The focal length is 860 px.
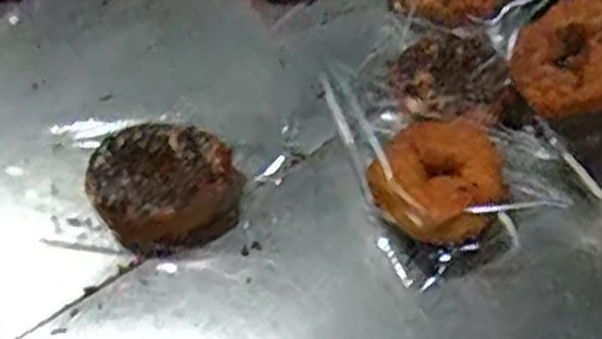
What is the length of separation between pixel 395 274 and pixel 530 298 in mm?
87

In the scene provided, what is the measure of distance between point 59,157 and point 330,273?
212 millimetres

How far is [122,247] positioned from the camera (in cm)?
58.8

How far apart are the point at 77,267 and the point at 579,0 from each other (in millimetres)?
391

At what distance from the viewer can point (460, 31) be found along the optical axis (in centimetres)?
67.4

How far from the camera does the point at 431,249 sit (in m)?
0.55

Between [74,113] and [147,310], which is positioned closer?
[147,310]

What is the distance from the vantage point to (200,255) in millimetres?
585

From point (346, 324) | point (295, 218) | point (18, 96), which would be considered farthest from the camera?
point (18, 96)

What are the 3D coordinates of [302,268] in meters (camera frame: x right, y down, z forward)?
(0.001, 0.066, 0.569)

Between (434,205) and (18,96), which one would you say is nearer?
(434,205)

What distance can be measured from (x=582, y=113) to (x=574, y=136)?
17mm

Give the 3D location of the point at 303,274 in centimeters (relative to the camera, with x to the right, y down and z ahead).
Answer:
(0.2, 7.0, 56.5)

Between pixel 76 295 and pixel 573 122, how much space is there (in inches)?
14.11

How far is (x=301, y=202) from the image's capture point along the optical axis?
1.985 feet

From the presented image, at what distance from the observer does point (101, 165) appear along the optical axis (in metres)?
0.60

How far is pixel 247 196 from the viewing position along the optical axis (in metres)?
0.61

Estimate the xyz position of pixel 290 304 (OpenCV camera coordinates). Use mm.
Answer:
(-7, 87, 550)

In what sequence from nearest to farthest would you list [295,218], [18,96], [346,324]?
[346,324], [295,218], [18,96]

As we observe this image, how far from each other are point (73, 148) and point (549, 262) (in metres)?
0.34

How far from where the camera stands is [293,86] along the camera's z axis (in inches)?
26.39

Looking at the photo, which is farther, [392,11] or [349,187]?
[392,11]

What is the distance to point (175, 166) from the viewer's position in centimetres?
59.7
